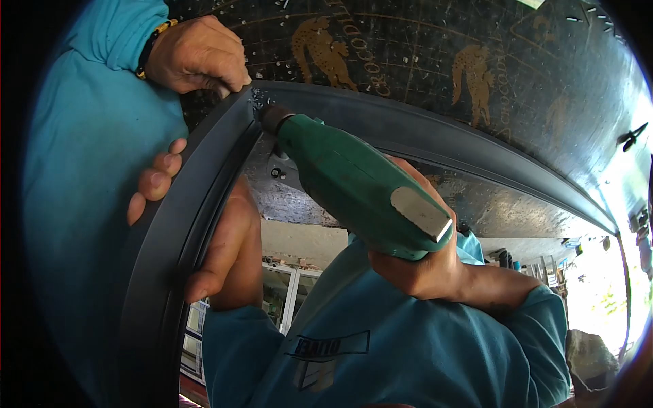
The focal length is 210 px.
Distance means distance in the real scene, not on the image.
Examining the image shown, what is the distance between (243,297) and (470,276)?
26.3 centimetres

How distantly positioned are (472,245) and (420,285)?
34.0 centimetres

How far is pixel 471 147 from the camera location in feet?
0.728

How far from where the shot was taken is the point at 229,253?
0.444 feet

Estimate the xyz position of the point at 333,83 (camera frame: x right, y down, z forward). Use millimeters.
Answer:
(-13, -125, 198)

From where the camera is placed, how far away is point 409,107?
20.3 centimetres

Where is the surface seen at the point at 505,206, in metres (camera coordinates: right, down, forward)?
(0.320, 0.012, 0.331)

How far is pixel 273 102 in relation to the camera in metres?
0.201

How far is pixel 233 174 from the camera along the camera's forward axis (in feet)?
0.556

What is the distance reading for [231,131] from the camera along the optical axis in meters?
0.177

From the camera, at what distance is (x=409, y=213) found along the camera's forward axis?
0.112 metres

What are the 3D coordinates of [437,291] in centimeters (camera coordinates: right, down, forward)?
(8.1, 8.0, 16.1)

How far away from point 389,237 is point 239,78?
184 millimetres

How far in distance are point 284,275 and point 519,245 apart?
3780mm

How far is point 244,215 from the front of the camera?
160mm

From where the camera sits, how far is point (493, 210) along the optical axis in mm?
346
